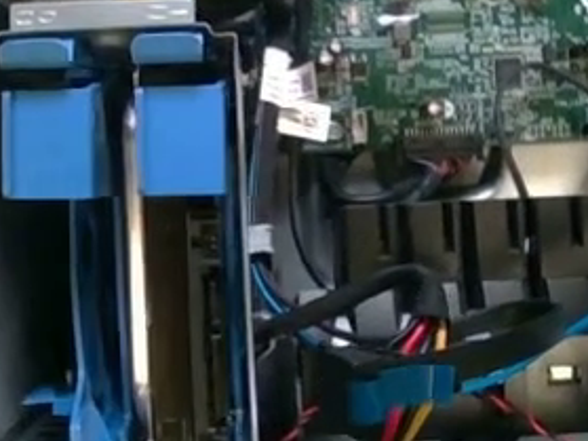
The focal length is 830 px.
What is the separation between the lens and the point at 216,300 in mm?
204

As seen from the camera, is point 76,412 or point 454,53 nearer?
point 76,412

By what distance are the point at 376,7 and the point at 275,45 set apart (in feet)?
0.233

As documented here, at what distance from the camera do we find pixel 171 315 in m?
0.203

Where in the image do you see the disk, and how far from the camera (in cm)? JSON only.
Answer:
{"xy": [152, 292], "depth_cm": 20.3}

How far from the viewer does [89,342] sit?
22.3 cm

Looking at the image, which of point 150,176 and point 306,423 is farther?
point 306,423

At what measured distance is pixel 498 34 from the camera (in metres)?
0.339

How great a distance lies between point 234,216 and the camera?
0.206m

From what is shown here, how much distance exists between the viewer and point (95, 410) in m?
0.220

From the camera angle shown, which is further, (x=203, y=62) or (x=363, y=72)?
(x=363, y=72)

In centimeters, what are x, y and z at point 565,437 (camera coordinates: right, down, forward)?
(8.3, 6.6, 26.1)

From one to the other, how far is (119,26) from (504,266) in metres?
0.143

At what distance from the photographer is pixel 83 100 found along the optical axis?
0.641ft

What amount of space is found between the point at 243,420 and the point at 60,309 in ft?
0.271

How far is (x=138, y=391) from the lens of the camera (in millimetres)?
207

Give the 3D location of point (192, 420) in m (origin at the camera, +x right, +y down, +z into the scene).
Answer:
(-0.025, 0.049, 0.204)

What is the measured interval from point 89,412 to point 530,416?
127mm
